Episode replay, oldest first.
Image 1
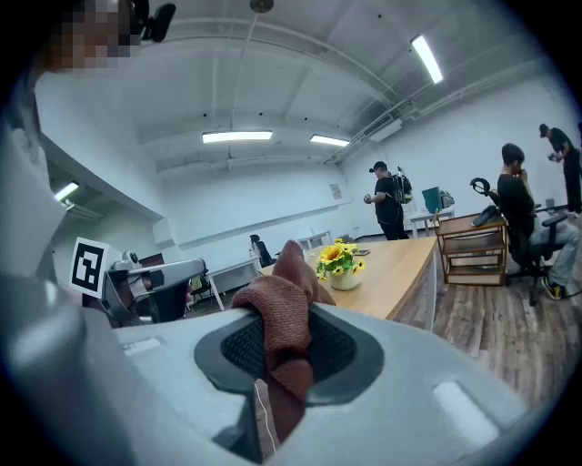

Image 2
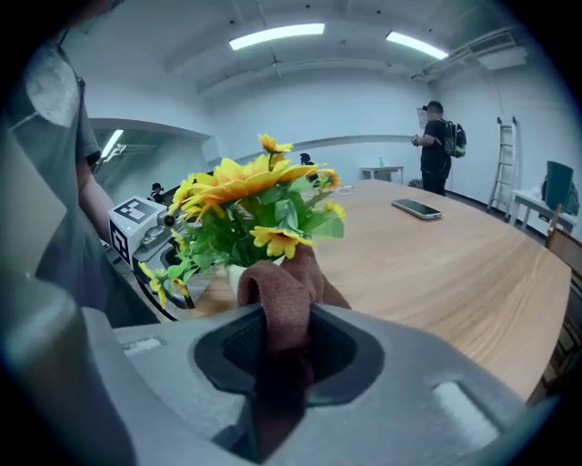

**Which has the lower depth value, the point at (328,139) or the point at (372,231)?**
The point at (372,231).

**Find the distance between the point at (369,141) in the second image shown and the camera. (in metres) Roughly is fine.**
Roughly 2.6 metres.

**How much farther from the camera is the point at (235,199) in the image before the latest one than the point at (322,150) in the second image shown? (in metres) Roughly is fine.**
0.5 metres.

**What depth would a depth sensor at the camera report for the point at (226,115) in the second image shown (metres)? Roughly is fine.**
Roughly 2.3 metres.

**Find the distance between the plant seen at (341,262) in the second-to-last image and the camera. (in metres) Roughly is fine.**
Roughly 0.5 metres.

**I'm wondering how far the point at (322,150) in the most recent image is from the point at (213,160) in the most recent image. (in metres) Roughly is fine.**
Roughly 2.5 metres.

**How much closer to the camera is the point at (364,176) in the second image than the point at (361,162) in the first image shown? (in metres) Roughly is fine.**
1.3 metres.

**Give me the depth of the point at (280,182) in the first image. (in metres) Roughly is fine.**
Roughly 3.9 metres.

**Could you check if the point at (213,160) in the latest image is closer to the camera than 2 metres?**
No.

